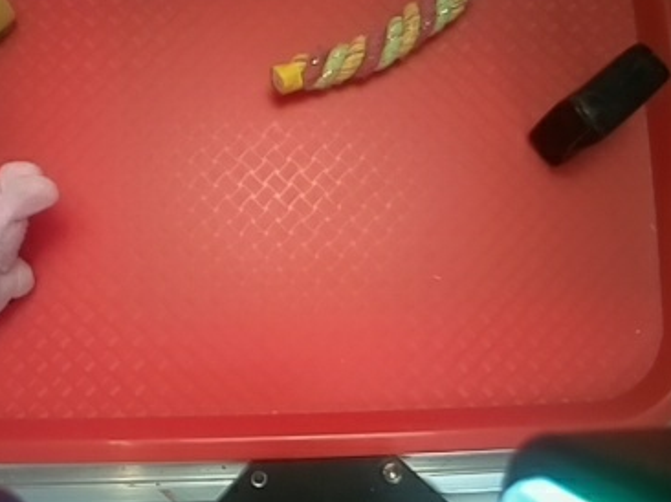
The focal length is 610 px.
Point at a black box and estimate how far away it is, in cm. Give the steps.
Location: (602, 101)
Endpoints: (538, 155), (658, 59)
Span in pixels = √((658 - 538)² + (155 - 59)²) = 154 px
Real span ≈ 6.3 cm
Distance from the camera = focal length · real span / span in pixels = 610 · 6.3 / 154 = 25.0 cm
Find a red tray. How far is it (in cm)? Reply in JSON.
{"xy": [277, 411], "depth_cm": 27.7}
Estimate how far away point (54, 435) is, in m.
0.27
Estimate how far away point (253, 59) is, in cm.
28.6
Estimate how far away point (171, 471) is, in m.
0.28
